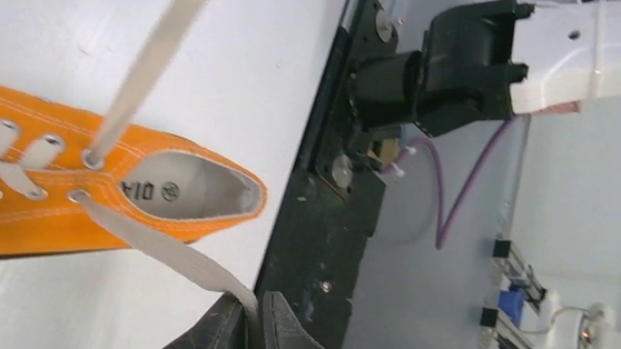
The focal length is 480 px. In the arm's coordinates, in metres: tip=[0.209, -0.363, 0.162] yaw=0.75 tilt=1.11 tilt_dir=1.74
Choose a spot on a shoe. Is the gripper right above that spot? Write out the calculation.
Shoe: pixel (17, 211)
Going straight down, the gripper lands at: (50, 266)
Offset right in the picture ≈ -0.031 m
Offset up in the picture ≈ 0.028 m
Picture right, in the arm's axes = (cos(yaw), sin(yaw)) = (cos(0.75), sin(0.75)) = (0.732, 0.682)
Picture up, in the arm's axes = (-sin(yaw), cos(yaw)) = (-0.682, 0.732)
Move = offset right × picture right + offset up × picture up = -0.031 × (0.732, 0.682) + 0.028 × (-0.682, 0.732) = (-0.042, -0.001) m
Goal = tip + move = (0.209, -0.363) + (-0.042, -0.001) = (0.167, -0.364) m
Length of the move = √((-0.042)² + (-0.001)²) = 0.042 m
Lined up (within 0.02 m)? 0.042 ≥ 0.02, so no
